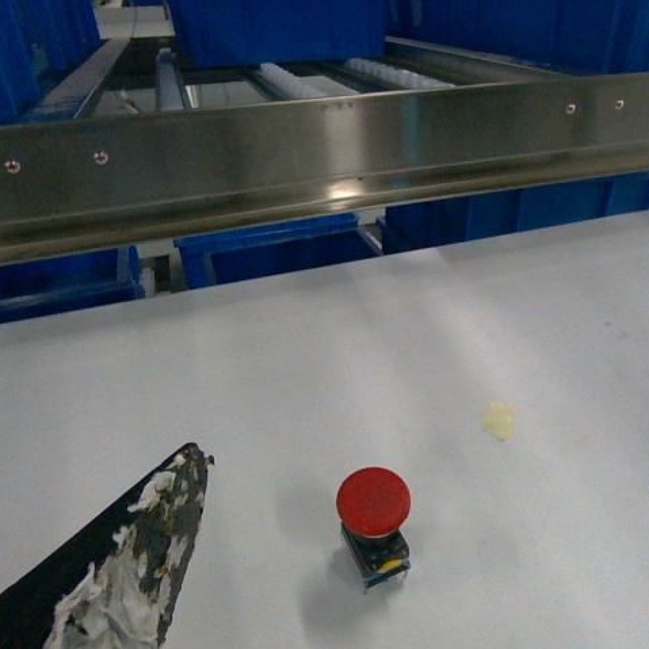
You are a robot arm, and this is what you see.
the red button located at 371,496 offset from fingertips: left 17 mm; down 140 mm; forward 122 mm
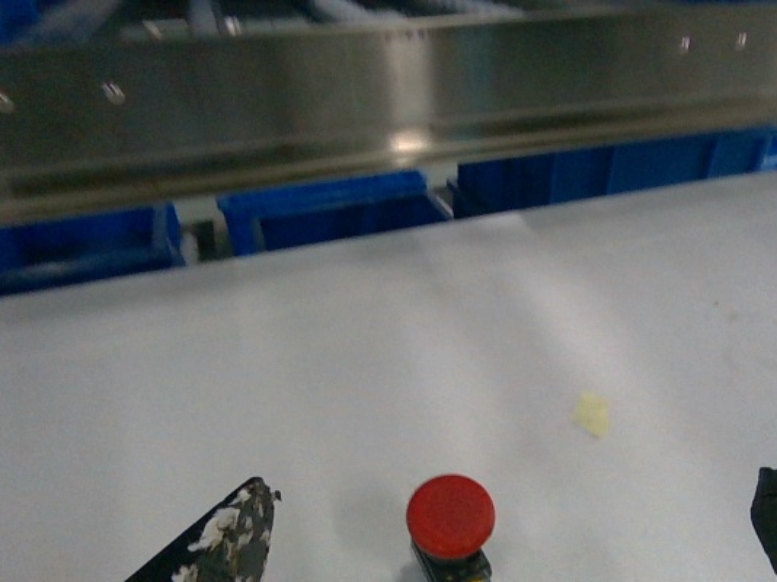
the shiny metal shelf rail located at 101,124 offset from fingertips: left 226 mm; up 16 mm; forward 298 mm
